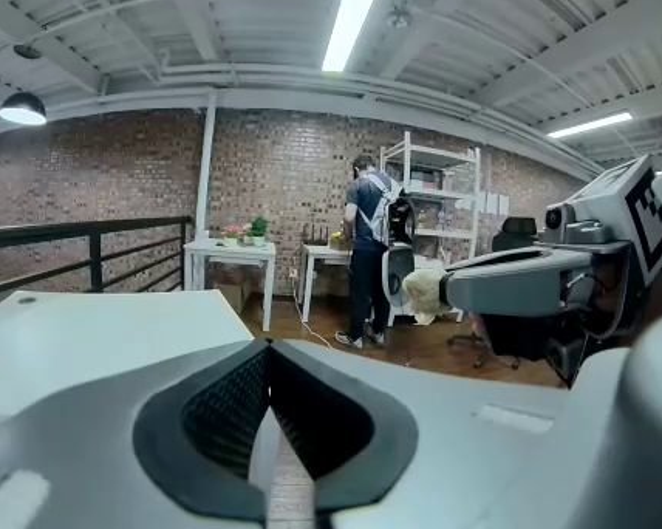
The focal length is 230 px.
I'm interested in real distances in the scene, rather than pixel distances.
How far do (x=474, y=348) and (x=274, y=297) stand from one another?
7.434 ft

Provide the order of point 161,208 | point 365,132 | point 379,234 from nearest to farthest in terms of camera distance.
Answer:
point 379,234 → point 161,208 → point 365,132

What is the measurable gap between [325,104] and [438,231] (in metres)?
2.016

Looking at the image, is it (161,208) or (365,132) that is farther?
(365,132)

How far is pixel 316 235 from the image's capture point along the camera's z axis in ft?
9.413

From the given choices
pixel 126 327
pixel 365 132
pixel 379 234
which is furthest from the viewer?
pixel 365 132

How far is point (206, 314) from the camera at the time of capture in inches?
26.69

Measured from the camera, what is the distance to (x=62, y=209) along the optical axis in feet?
6.306

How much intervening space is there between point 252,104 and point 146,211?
6.335 feet

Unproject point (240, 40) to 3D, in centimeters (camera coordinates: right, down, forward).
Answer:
(-86.0, -245.0, 175.0)

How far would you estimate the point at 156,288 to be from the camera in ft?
8.254

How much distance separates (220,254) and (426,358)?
2.023m

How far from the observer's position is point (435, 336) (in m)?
2.490

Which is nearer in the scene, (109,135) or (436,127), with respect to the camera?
(109,135)

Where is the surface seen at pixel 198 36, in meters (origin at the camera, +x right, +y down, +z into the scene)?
(-1.078, -2.057, 1.287)

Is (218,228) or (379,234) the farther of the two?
(218,228)

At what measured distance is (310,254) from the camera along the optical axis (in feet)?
7.600

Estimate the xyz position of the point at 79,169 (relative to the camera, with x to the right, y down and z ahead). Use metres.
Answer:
(-3.403, -1.234, 1.888)

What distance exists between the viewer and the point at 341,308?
291.7 centimetres

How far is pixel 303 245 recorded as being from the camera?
2.681m

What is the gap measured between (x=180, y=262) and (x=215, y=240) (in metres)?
0.594

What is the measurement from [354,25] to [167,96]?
2447mm

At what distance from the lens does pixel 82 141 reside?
5.932ft
